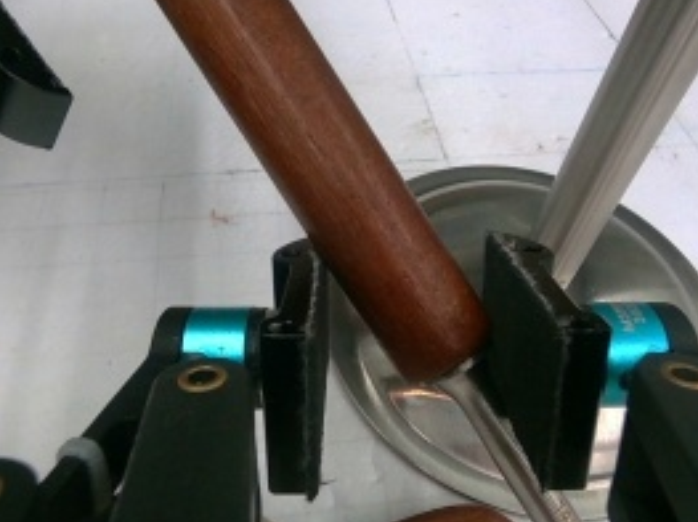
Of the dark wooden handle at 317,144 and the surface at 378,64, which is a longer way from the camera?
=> The surface at 378,64.
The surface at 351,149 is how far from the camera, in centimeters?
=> 8.7 centimeters.
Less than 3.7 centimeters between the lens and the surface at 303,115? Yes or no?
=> No.
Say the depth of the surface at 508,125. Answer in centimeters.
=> 28.1 centimeters.
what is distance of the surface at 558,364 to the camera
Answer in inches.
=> 2.9 inches.
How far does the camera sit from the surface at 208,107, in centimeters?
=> 27.7 centimeters.
